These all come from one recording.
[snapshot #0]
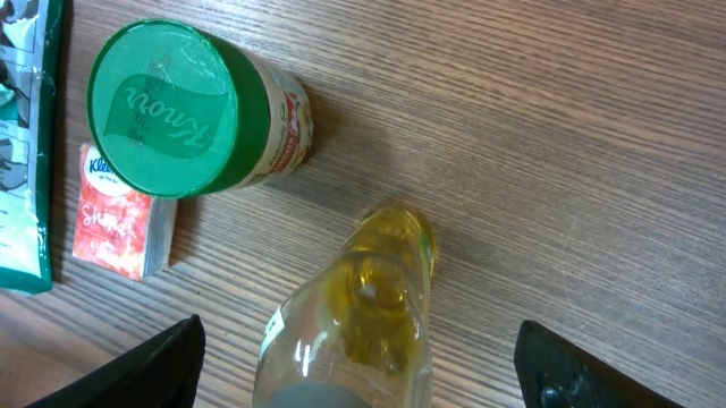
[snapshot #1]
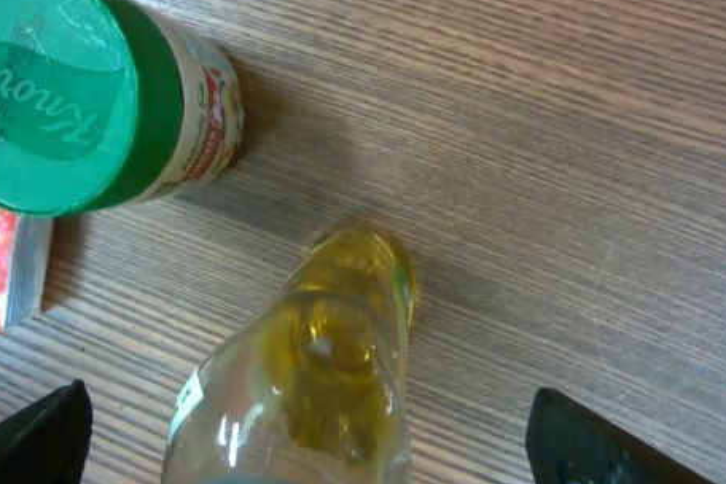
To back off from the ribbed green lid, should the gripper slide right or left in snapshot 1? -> Right
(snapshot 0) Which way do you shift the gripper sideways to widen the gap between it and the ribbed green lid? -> Right
